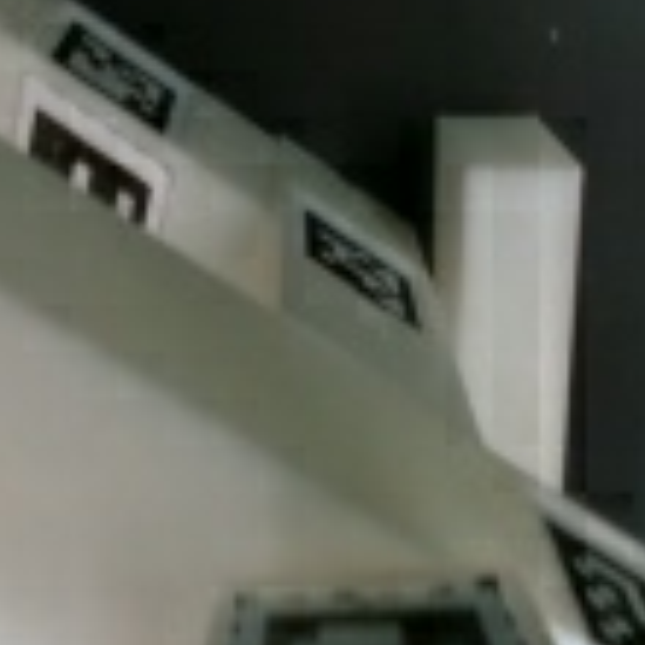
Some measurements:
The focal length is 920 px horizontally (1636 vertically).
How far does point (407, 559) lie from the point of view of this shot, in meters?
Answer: 0.097 m, roughly.
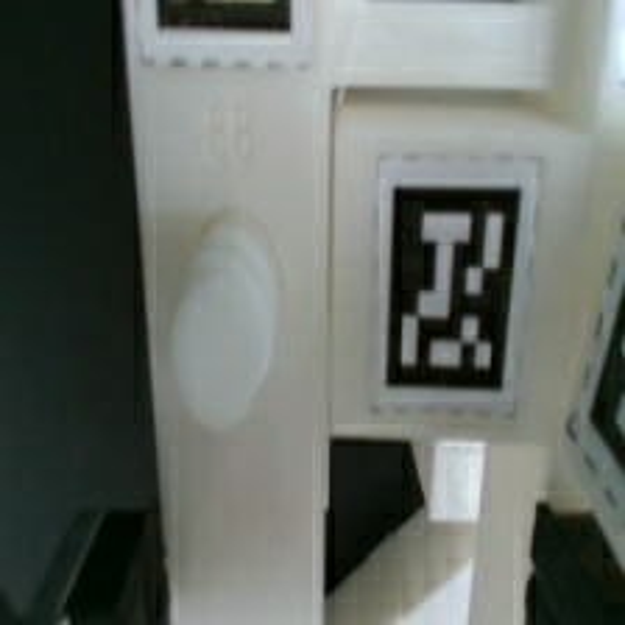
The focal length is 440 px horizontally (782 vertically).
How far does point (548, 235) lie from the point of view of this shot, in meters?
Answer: 0.072 m, roughly.
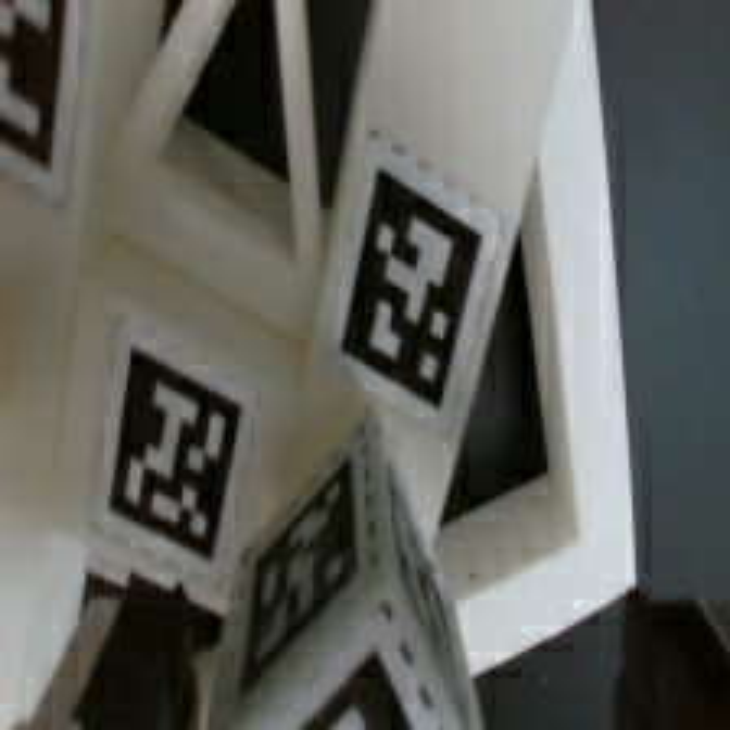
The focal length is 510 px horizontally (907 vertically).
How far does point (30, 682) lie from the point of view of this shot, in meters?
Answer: 0.104 m, roughly.
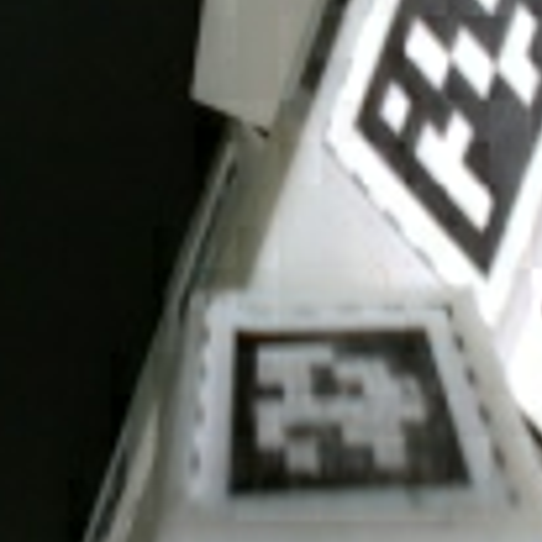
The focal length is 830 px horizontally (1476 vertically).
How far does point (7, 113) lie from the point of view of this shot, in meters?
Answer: 0.198 m, roughly.
